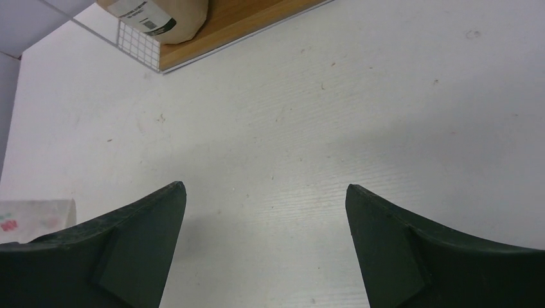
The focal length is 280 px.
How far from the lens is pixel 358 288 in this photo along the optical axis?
0.833 ft

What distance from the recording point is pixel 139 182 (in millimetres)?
422

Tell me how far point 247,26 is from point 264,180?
0.687 feet

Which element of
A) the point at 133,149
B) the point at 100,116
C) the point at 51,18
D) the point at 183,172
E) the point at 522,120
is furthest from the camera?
the point at 51,18

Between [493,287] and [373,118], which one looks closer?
[493,287]

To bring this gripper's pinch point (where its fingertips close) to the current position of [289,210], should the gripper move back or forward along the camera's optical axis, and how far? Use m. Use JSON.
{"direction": "forward", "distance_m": 0.152}

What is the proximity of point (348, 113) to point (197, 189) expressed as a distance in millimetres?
212

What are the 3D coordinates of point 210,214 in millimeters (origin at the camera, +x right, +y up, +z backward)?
(-75, -76, -348)

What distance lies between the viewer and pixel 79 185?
0.493 meters

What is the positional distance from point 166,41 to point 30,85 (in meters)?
0.511

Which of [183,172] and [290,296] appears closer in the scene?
[290,296]

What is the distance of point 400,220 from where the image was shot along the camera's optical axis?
9.2 cm

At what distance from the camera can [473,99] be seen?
244 mm

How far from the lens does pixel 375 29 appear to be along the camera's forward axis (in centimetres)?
30.1

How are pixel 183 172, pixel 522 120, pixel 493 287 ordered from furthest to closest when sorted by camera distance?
1. pixel 183 172
2. pixel 522 120
3. pixel 493 287

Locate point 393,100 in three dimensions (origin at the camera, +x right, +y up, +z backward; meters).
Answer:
(0.122, 0.053, -0.276)

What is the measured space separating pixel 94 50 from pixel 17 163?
31.7cm

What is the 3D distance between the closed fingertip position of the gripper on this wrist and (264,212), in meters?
0.173

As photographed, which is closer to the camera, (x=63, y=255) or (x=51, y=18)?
(x=63, y=255)

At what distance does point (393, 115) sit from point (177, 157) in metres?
0.284

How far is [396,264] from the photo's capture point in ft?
0.298

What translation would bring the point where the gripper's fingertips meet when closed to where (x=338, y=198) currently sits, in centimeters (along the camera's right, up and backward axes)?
(7.1, -2.7, -13.1)

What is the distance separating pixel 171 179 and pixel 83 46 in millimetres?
431

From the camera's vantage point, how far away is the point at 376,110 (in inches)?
11.10

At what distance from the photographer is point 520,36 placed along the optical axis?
239 mm

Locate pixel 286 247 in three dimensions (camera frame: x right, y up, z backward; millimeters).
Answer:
(17, -99, -294)

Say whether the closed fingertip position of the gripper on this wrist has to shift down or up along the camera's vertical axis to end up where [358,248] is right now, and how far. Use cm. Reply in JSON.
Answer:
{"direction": "down", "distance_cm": 2.6}
